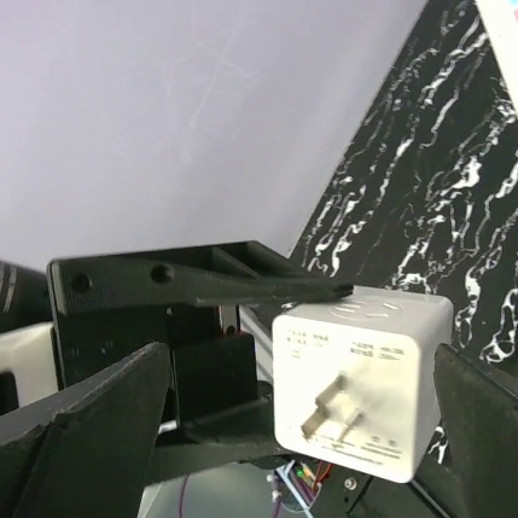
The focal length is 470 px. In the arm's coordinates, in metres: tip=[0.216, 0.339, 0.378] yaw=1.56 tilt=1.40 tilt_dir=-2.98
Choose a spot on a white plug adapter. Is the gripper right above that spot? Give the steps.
White plug adapter: pixel (355, 401)
Where the gripper would land: (369, 377)
Offset right in the picture ≈ -0.010 m
Offset up in the picture ≈ -0.006 m
Picture right, in the arm's axes = (cos(yaw), sin(yaw)) = (cos(1.56), sin(1.56)) = (0.011, 1.000)
Picture up, in the arm's axes = (-sin(yaw), cos(yaw)) = (-1.000, 0.011)
Move = offset right · picture right + offset up · picture up = -0.010 · (0.011, 1.000) + (-0.006) · (-1.000, 0.011) = (0.006, -0.010) m
Goal = tip + move = (0.216, 0.339) + (0.006, -0.010) = (0.222, 0.329) m
Length of the move = √(0.006² + (-0.010)²) = 0.012 m
Lined up (within 0.02 m)? 0.012 < 0.02, so yes
